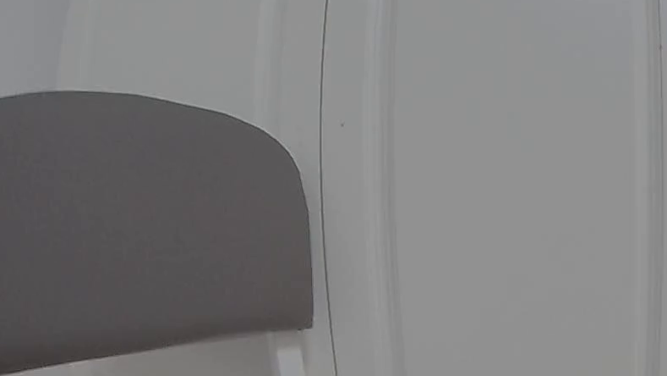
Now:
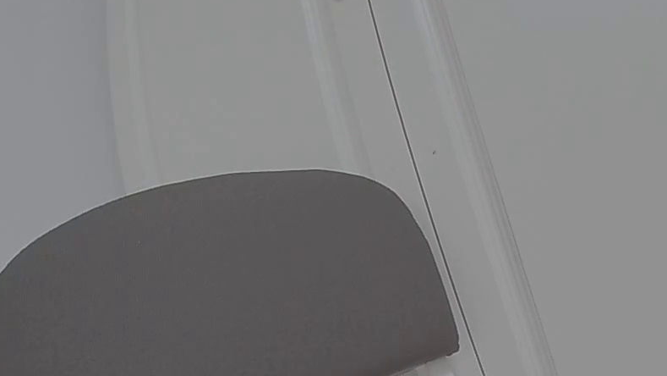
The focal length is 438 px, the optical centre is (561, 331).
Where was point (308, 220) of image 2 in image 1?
[193, 161]
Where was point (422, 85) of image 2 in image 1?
[352, 55]
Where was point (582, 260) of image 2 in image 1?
[455, 270]
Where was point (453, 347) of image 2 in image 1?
[306, 323]
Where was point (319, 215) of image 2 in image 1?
[205, 159]
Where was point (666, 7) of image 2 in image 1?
[614, 45]
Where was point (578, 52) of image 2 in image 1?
[512, 66]
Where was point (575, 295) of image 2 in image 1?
[440, 302]
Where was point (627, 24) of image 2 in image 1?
[570, 51]
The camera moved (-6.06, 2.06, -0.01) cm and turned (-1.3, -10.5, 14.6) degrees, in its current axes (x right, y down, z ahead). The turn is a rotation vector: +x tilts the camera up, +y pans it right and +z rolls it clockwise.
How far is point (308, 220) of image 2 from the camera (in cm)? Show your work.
In image 1: (193, 161)
Lens distortion: too large to triangulate
Depth ≈ 32.8 cm
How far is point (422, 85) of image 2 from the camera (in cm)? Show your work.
In image 1: (352, 55)
Lens distortion: too large to triangulate
Depth ≈ 39.9 cm
